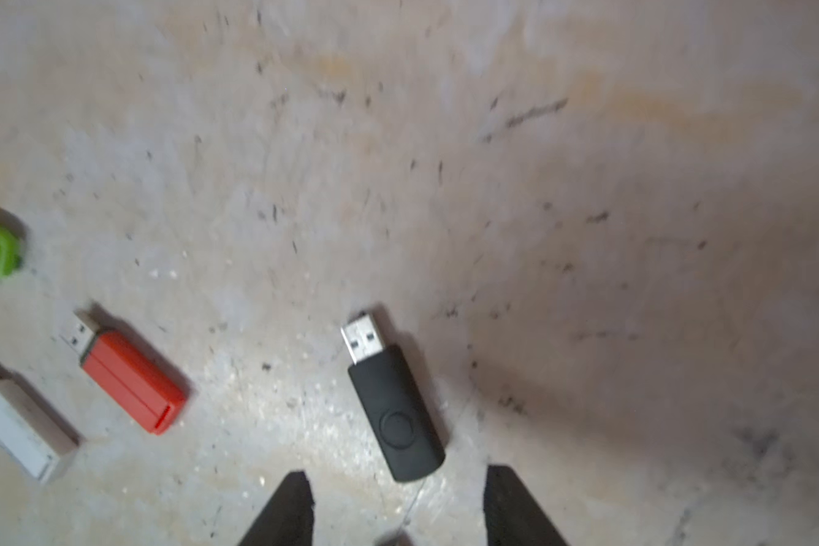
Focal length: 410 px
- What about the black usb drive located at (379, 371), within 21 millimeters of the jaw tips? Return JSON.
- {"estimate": false}
